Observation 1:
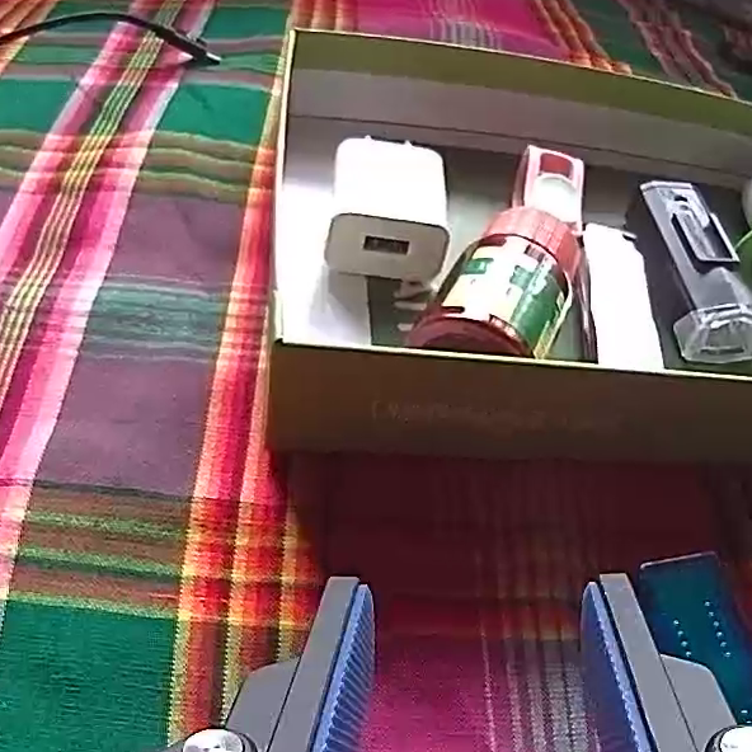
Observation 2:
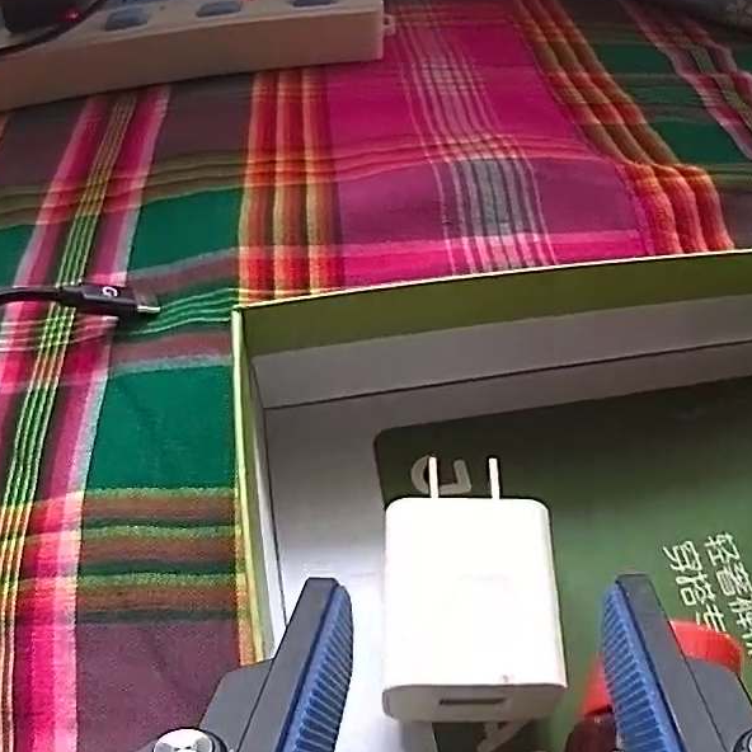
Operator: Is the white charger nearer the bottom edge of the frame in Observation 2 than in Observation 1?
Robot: yes
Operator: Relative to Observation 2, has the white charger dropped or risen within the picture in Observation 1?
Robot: risen
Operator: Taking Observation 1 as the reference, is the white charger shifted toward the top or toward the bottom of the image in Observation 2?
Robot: toward the bottom
